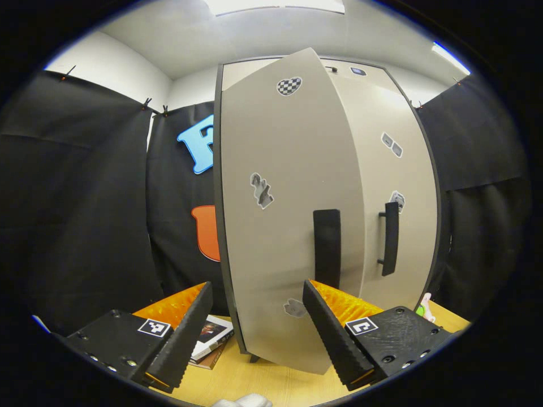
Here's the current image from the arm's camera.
Quick one: how much further out is point 212,328 than point 272,228?
213mm

How far off is point 239,256 from whoever took this picture?
321mm

Give me the range from the camera to point 399,117.
263mm

